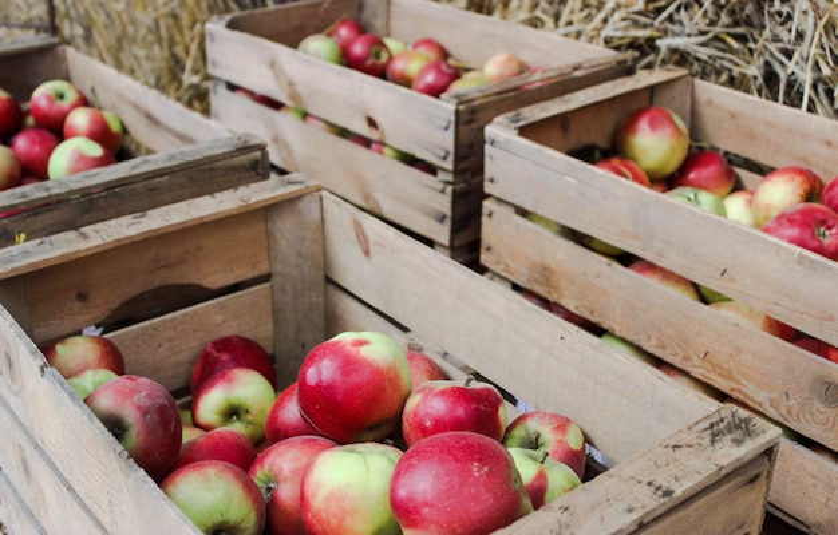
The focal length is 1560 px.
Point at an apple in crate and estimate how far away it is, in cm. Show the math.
Pixel: (354, 387)
Edges: (311, 421), (400, 348)
Size in pixels = sqrt((400 - 311)**2 + (421 - 348)**2) = 115 px
True size ~ 7.9 cm
Distance = focal length * true size / size in pixels = 1560 * 7.9 / 115 = 107.2 cm
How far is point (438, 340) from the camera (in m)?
1.200
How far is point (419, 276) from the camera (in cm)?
119.6
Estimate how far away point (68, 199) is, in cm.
125.6
